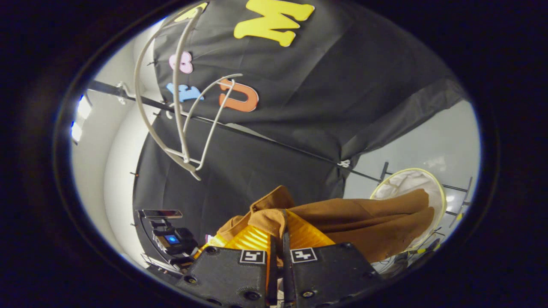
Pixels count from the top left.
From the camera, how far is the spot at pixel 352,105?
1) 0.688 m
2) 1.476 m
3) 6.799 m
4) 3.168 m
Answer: 1) 0.688 m
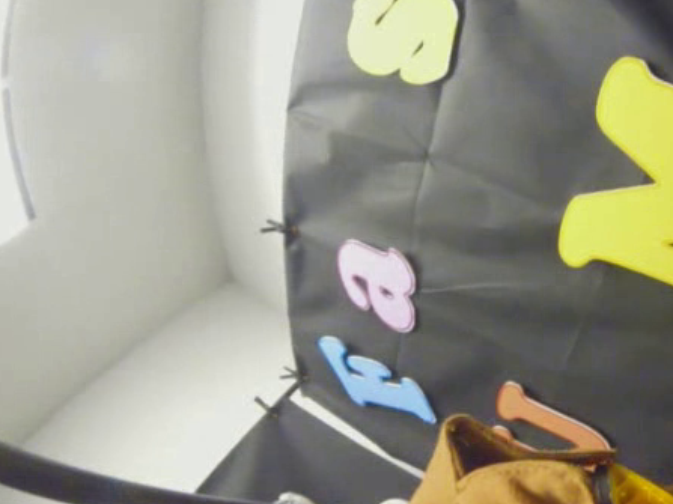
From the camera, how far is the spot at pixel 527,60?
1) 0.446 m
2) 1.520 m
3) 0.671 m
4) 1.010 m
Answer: 3) 0.671 m
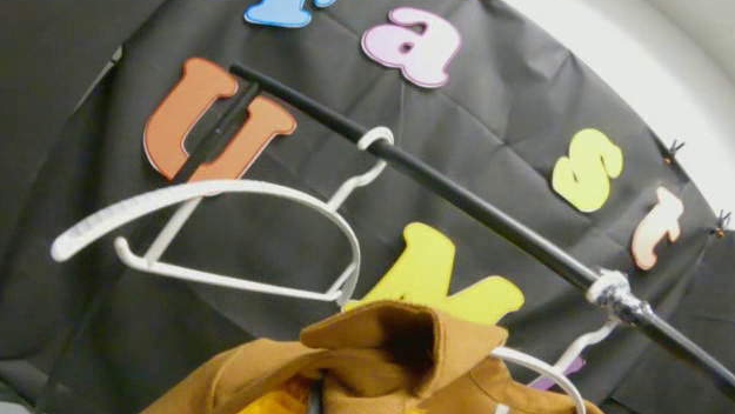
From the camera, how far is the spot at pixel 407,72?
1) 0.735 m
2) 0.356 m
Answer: 1) 0.735 m
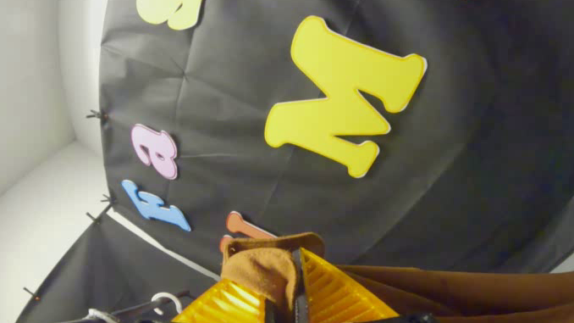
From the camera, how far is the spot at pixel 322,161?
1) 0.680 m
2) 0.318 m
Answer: 1) 0.680 m
